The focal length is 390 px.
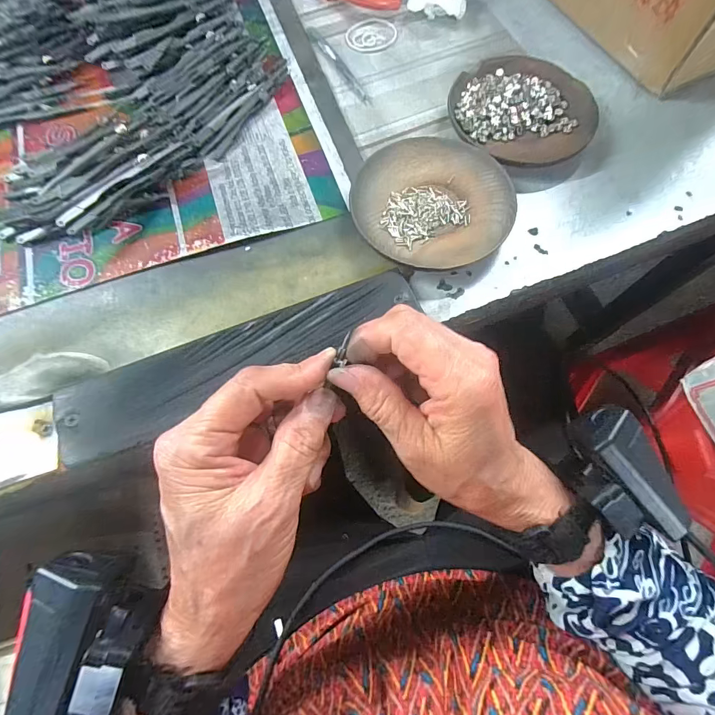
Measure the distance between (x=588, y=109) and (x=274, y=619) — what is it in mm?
475

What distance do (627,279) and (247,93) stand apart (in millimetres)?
602

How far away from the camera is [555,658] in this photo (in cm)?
21.8

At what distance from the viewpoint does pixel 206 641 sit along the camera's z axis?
6.20 inches

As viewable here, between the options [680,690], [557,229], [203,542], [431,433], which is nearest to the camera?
[203,542]

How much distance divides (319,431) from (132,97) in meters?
0.336

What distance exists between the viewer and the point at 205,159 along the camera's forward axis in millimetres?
308

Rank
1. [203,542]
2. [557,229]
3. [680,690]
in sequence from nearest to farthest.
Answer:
[203,542]
[680,690]
[557,229]

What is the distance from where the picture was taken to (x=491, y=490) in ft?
0.593

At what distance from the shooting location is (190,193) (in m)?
0.299

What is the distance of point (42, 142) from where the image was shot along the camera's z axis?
0.324 meters

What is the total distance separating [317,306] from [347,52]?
0.263 metres

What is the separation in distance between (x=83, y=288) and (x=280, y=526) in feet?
0.742

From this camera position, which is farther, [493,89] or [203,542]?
[493,89]

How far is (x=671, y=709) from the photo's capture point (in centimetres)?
21.4

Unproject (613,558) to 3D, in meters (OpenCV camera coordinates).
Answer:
(0.136, 0.106, 0.200)

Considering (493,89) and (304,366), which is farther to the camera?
(493,89)

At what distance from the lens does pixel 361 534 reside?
37.2 cm

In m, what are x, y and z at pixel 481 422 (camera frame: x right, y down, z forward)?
(0.054, 0.028, 0.165)

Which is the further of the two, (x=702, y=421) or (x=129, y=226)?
(x=702, y=421)

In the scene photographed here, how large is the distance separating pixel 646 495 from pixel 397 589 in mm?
185

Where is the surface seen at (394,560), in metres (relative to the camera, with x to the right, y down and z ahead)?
(0.034, 0.180, 0.347)

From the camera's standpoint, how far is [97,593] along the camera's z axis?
158 mm
